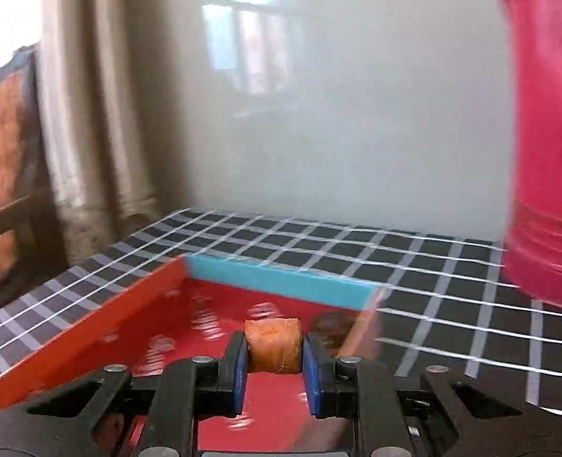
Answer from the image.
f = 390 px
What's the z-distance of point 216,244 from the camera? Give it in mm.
498mm
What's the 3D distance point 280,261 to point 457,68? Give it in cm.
30.3cm
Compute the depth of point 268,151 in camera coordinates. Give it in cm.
57.5cm
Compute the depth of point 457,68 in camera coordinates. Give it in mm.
399mm
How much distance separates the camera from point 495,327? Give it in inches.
10.9in
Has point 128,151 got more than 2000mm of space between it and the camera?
no
